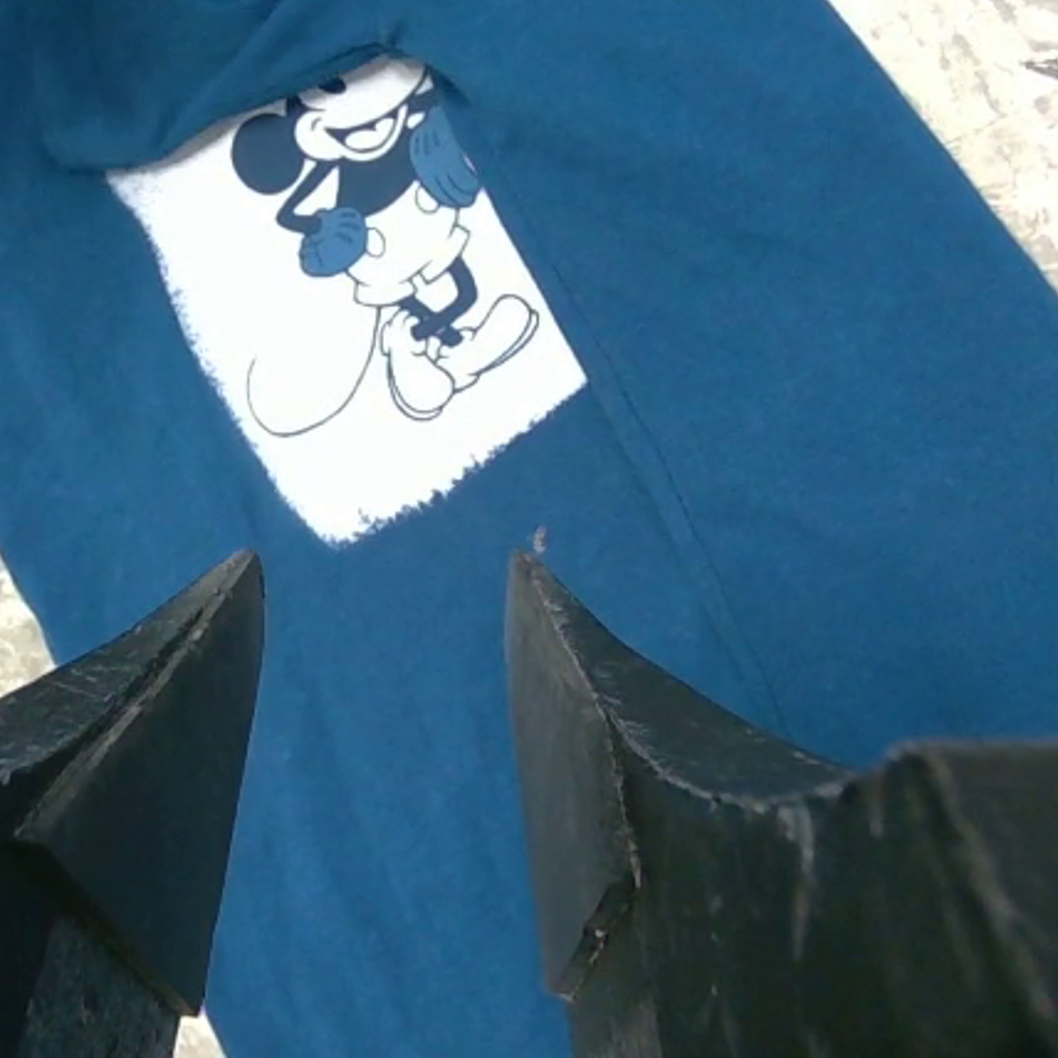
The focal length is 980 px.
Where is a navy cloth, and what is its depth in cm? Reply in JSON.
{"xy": [849, 475], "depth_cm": 24.1}
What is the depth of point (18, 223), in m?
0.335
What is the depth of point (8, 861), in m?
0.060
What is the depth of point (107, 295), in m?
0.331
